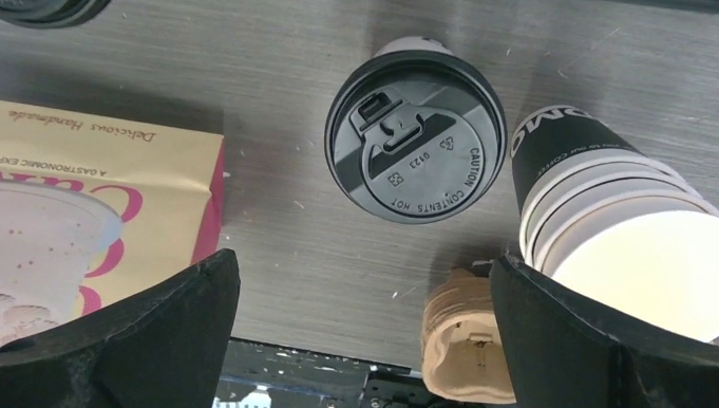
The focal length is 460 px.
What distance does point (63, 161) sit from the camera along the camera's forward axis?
303 millimetres

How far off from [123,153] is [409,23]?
212 millimetres

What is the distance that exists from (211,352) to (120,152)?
23.9cm

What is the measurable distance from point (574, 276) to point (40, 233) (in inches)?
11.53

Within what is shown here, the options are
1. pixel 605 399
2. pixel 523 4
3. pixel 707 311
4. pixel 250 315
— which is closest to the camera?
pixel 605 399

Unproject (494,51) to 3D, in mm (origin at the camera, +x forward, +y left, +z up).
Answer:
(301, -91, 102)

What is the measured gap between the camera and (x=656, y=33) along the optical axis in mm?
284

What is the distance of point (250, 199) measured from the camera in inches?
15.09

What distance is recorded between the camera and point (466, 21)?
0.963 feet

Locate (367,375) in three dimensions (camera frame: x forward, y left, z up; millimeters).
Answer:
(489, -10, -183)

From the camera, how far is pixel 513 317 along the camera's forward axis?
0.400 ft

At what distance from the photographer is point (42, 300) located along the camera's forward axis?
10.03 inches

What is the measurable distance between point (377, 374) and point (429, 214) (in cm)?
30.9

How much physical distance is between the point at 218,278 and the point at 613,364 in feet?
0.324

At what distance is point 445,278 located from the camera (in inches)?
16.15

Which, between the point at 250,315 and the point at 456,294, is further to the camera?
the point at 250,315

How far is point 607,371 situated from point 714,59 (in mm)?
313

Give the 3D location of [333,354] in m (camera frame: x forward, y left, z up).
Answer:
(0.481, 0.027, -0.158)

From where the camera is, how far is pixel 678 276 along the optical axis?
186 mm

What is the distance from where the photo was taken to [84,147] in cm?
31.1

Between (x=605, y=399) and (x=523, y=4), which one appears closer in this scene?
(x=605, y=399)

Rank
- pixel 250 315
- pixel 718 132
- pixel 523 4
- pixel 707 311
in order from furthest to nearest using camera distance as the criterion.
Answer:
1. pixel 250 315
2. pixel 718 132
3. pixel 523 4
4. pixel 707 311

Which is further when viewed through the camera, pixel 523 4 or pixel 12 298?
pixel 523 4
